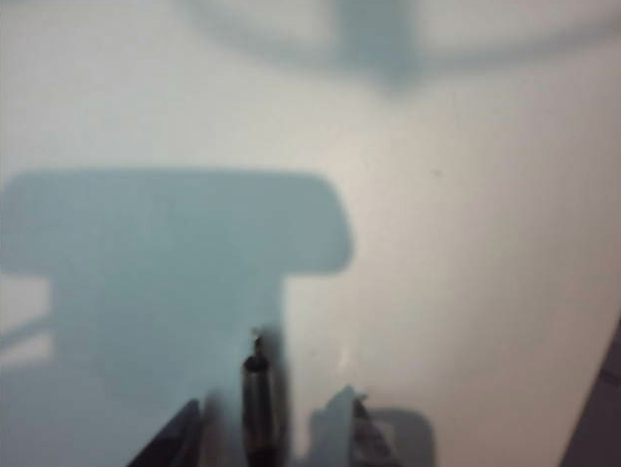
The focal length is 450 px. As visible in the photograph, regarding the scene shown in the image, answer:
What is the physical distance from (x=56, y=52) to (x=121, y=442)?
0.092m

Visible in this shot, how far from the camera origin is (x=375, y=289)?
109 millimetres

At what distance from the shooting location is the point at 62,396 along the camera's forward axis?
10.8 centimetres

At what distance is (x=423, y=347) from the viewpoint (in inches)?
4.35

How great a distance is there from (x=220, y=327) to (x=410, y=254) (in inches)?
1.93

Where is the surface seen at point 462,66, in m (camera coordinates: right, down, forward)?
(0.037, -0.040, 0.109)

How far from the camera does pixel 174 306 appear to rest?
10.8 centimetres

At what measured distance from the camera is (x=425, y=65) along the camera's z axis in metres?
0.108

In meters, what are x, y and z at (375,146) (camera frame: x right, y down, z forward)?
(0.016, -0.021, 0.108)

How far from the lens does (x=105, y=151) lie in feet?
0.342

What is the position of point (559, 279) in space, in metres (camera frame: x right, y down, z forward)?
(0.062, 0.011, 0.111)

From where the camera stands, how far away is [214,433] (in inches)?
4.30

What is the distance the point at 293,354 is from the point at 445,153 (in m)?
0.061

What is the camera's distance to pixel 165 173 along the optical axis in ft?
0.344

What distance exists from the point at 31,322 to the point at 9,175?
0.113ft

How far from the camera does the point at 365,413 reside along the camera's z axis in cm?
8.9

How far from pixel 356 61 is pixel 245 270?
0.056 m
